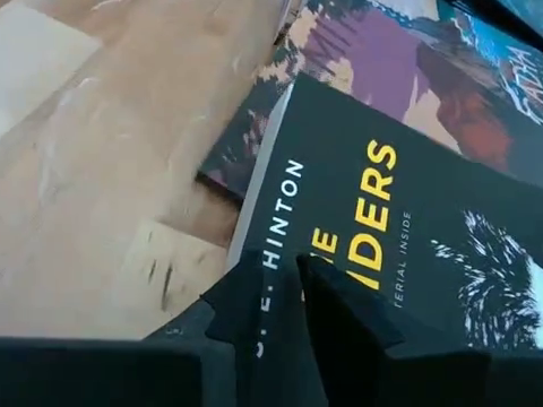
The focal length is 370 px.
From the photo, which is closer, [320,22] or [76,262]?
[76,262]

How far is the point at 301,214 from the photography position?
0.111m

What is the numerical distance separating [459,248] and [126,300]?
0.110 meters

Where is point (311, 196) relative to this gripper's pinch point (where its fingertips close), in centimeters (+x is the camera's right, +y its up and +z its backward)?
(0.9, 2.3, -0.5)

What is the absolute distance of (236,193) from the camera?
11.4 cm

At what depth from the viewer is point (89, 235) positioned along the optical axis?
9.2cm

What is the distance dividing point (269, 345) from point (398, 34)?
0.183 metres

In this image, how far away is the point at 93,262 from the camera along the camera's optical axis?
89mm

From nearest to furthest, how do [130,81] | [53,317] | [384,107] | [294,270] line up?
[53,317] → [294,270] → [130,81] → [384,107]

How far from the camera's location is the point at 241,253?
9.9 cm

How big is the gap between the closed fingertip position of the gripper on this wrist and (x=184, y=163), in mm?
46

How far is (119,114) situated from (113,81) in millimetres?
15

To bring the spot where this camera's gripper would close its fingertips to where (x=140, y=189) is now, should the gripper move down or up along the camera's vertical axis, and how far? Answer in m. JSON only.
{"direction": "up", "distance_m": 0.025}

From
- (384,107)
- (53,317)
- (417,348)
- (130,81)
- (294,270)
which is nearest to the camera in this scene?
(417,348)

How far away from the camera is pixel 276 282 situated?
9.8 centimetres

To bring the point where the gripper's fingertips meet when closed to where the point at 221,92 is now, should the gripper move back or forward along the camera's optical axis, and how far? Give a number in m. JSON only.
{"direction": "forward", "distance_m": 0.031}

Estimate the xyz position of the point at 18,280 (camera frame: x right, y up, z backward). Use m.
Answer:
(-0.058, -0.018, -0.080)

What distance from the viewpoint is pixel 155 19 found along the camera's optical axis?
147mm

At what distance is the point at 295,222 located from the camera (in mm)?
109

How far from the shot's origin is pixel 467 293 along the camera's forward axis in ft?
0.407

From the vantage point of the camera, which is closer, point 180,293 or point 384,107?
point 180,293

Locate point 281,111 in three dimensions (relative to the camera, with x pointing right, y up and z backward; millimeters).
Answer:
(3, 32, -126)

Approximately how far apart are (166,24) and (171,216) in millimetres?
90

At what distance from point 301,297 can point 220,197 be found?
4.0cm

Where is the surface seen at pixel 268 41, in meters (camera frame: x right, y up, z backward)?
(-0.002, 0.076, -0.173)

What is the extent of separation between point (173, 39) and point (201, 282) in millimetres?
101

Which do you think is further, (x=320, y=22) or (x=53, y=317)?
(x=320, y=22)
